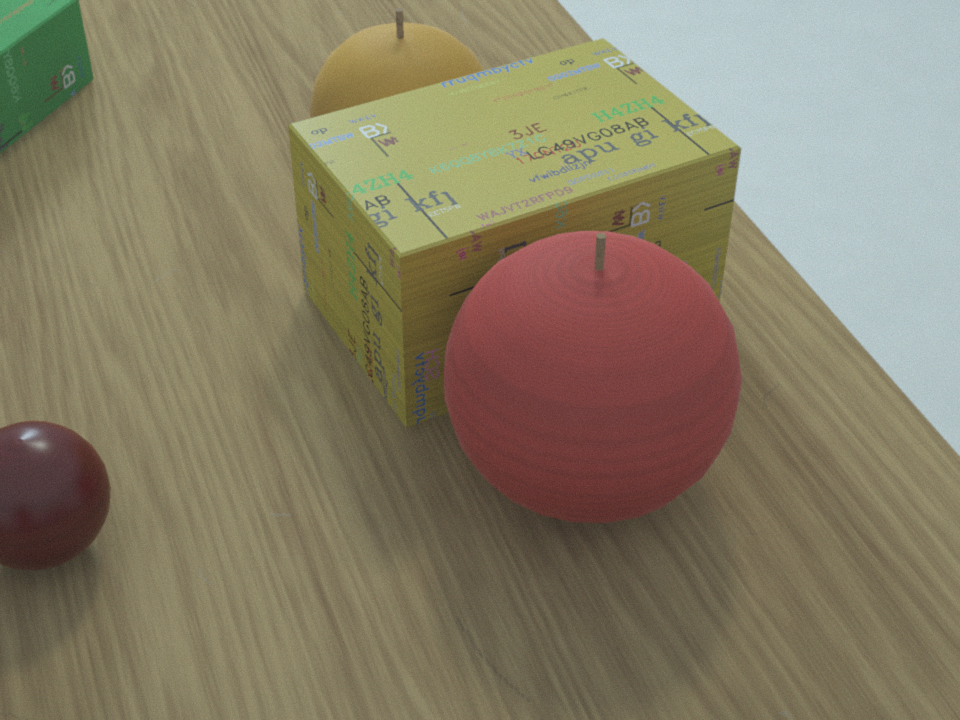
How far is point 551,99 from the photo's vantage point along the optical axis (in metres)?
0.458

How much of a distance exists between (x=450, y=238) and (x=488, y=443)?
0.200ft

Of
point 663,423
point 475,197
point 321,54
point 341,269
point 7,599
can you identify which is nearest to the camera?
point 663,423

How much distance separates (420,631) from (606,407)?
3.07 inches

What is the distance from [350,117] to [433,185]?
4.5 centimetres

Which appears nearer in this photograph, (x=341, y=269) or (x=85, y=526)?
(x=85, y=526)

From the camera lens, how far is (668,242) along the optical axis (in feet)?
1.469

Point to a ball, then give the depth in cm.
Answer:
(49, 495), 37.3 cm

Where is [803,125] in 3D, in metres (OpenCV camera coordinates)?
(0.462, -0.335, 2.087)

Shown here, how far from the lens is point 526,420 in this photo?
14.47 inches

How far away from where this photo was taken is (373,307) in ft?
1.412

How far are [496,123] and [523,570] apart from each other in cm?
13.9

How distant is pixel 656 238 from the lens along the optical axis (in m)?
0.444

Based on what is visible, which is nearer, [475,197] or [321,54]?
[475,197]

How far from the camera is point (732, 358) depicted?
1.258 ft

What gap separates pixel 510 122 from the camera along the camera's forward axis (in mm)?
448

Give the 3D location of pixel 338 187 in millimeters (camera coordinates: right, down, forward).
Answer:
(-41, -50, 424)

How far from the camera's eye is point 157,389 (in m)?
0.453
